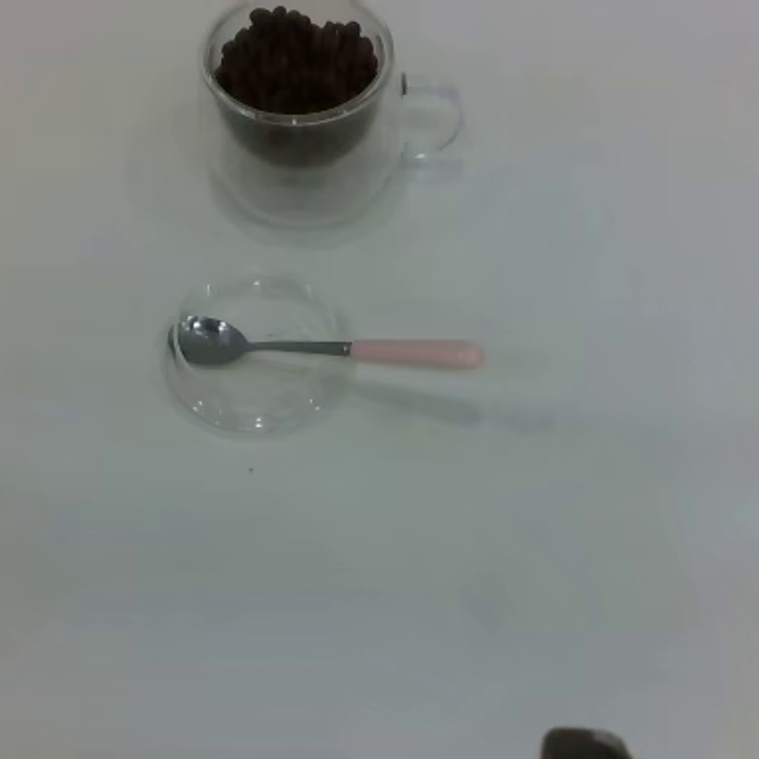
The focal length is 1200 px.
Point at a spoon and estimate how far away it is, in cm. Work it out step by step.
Pixel: (206, 340)
Edges: (176, 341), (475, 344)
Size in pixels = sqrt((475 - 176)^2 + (344 - 341)^2) = 299 px
Physical size ≈ 13.8 cm
Depth = focal length * physical size / size in pixels = 1200 * 13.8 / 299 = 55.4 cm
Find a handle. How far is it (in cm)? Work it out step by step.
Pixel: (439, 354)
Edges: (350, 354), (483, 354)
Size in pixels = 483 - 350 = 133 px
Physical size ≈ 6.1 cm
Depth = focal length * physical size / size in pixels = 1200 * 6.1 / 133 = 55.0 cm
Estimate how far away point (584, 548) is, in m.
0.508
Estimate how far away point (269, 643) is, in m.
0.490
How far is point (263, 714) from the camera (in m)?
0.476
